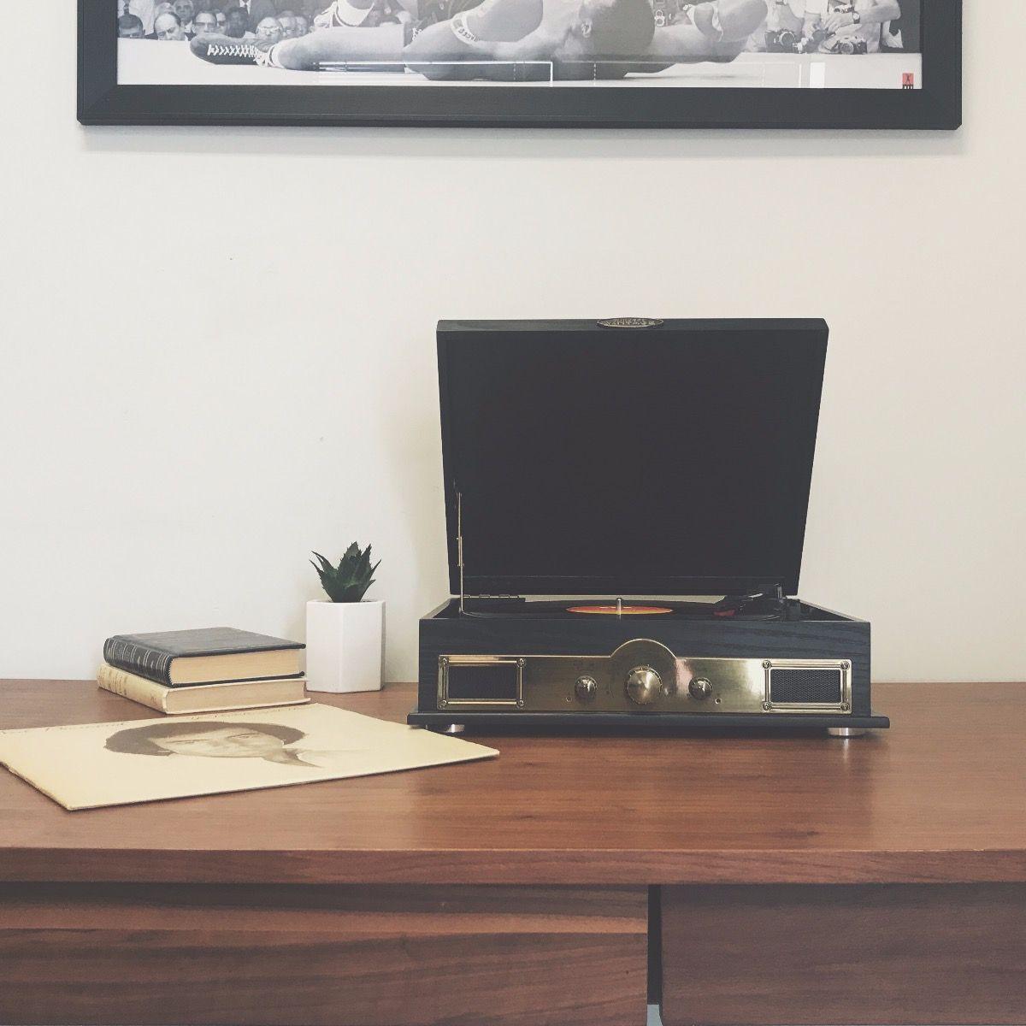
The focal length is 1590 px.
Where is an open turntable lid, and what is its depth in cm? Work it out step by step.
Pixel: (629, 456)
Opposite edges: (445, 465), (814, 443)
Apparent size = √((814 − 445)² + (465 − 443)²) = 370 px
Real size ≈ 34.3 cm
Depth = focal length × real size / apparent size = 1590 × 34.3 / 370 = 147.4 cm
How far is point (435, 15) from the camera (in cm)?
161.2
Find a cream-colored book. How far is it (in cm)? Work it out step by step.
Pixel: (203, 693)
Opposite edges: (97, 681), (308, 699)
Apparent size = √((308 − 97)² + (699 − 681)²) = 212 px
Real size ≈ 18.9 cm
Depth = focal length × real size / apparent size = 1590 × 18.9 / 212 = 141.7 cm
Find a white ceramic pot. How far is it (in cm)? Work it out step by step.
Pixel: (344, 645)
Opposite edges: (342, 691), (348, 602)
Apparent size = √((348 − 342)² + (691 − 602)²) = 89 px
Real size ≈ 8.5 cm
Depth = focal length × real size / apparent size = 1590 × 8.5 / 89 = 151.9 cm
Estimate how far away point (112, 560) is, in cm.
163.6
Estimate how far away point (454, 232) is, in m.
1.63
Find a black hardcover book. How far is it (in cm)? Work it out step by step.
Pixel: (204, 656)
Opposite edges: (103, 653), (301, 657)
Apparent size = √((301 − 103)² + (657 − 653)²) = 198 px
Real size ≈ 17.6 cm
Depth = focal length × real size / apparent size = 1590 × 17.6 / 198 = 141.3 cm
